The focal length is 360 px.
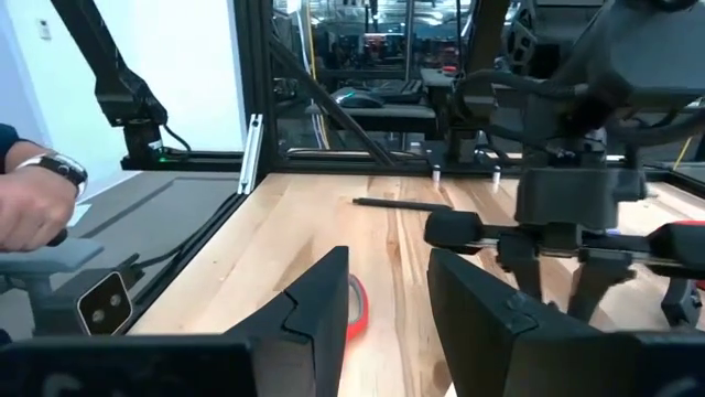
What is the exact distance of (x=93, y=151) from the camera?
258.2 cm

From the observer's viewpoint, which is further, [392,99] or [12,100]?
[12,100]

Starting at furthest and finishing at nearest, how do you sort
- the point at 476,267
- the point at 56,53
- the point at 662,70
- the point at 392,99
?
the point at 56,53, the point at 392,99, the point at 662,70, the point at 476,267

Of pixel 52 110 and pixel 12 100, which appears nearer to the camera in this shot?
pixel 12 100

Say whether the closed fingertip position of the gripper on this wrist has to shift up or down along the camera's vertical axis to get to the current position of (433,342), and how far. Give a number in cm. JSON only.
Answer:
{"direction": "down", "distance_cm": 9.5}

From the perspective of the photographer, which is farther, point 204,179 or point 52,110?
point 52,110

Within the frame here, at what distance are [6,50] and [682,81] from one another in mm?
3052

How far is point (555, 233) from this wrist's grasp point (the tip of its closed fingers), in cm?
17.2

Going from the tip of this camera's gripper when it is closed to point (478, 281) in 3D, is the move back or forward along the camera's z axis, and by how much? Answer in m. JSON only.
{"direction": "back", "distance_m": 0.030}

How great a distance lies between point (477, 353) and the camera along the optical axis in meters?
0.07

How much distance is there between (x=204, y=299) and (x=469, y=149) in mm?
504

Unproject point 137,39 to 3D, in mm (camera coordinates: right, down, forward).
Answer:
(-1674, -1197, 2666)

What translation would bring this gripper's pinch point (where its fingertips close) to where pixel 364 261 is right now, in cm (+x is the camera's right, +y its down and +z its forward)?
(-0.5, 5.0, 28.0)

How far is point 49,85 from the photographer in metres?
2.30

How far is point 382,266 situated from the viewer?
380 mm

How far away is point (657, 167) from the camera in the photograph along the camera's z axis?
660mm

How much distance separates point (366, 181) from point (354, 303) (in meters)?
0.33

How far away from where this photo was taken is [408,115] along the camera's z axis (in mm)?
935

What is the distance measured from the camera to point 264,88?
608mm

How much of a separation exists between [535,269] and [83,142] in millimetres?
3118

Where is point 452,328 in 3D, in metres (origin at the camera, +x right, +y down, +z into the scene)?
(0.022, 0.031, 0.085)

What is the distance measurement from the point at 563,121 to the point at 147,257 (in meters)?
0.41

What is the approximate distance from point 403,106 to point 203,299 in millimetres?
787

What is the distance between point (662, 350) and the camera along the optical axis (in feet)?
0.12

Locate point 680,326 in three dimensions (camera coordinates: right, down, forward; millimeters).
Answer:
(259, 104, 286)

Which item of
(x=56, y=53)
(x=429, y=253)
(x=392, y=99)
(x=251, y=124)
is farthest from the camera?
(x=56, y=53)

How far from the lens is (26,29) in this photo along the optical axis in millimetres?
2164
